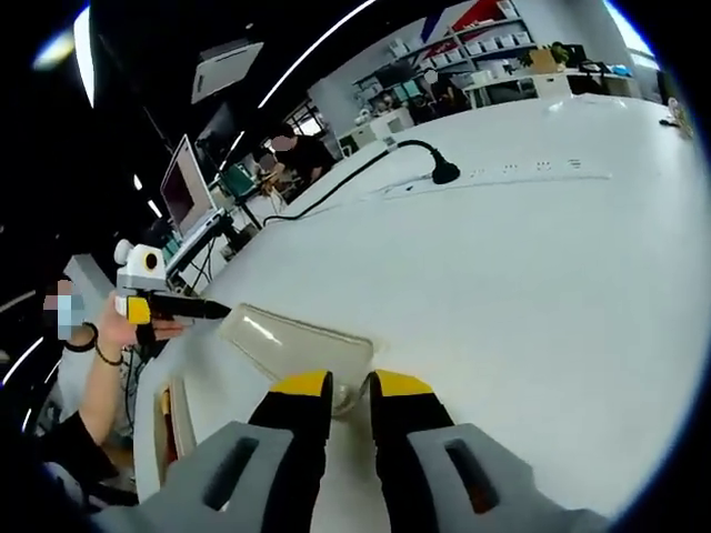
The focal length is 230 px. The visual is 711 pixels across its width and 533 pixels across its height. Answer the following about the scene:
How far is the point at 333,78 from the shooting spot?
4128 millimetres

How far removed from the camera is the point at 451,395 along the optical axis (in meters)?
0.09

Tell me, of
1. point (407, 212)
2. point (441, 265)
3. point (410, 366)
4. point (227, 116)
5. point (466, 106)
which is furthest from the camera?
point (466, 106)

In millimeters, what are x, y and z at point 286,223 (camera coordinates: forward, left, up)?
(520, 152, 98)

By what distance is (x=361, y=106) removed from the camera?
4413 mm

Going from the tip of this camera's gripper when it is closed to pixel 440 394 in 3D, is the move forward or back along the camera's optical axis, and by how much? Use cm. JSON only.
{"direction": "back", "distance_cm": 3.2}

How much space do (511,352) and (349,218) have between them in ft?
0.90

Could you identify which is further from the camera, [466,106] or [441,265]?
[466,106]

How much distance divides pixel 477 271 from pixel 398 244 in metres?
0.09

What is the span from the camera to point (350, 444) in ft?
0.31

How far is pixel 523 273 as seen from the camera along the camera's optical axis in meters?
0.12

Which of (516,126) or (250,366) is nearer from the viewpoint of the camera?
(250,366)

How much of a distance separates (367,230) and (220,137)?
178.1 cm

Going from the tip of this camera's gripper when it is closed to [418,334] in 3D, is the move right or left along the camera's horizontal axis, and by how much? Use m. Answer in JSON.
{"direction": "right", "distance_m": 0.028}

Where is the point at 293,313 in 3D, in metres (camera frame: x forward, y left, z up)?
(0.218, 0.056, -0.046)

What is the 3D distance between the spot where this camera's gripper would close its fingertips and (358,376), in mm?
13

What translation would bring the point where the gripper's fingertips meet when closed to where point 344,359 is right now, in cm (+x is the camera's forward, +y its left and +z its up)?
(1.6, 1.6, -0.5)

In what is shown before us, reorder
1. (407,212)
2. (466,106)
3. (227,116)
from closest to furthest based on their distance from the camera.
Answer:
(407,212), (227,116), (466,106)

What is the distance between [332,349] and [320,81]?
603.1 cm

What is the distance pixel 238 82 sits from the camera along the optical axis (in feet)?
8.64

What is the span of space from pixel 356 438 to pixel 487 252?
144 millimetres

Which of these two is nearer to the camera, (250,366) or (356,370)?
(356,370)

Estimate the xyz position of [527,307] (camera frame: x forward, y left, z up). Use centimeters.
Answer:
(10.0, -9.5, -2.2)

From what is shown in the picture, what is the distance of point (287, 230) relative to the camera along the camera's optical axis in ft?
1.54

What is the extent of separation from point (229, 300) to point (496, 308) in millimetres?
371

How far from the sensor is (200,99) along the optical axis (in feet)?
7.11

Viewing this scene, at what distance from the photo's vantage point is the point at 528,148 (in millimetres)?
217
